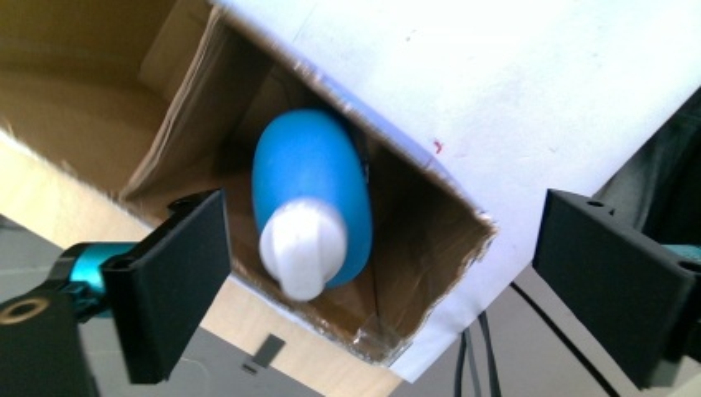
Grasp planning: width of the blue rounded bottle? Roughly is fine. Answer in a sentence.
Width-wise, the blue rounded bottle comes in at 2 inches.
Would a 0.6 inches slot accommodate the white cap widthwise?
no
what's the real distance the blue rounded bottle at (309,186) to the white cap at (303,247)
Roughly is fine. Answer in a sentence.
Measured point to point, the blue rounded bottle at (309,186) and the white cap at (303,247) are 1 inch apart.
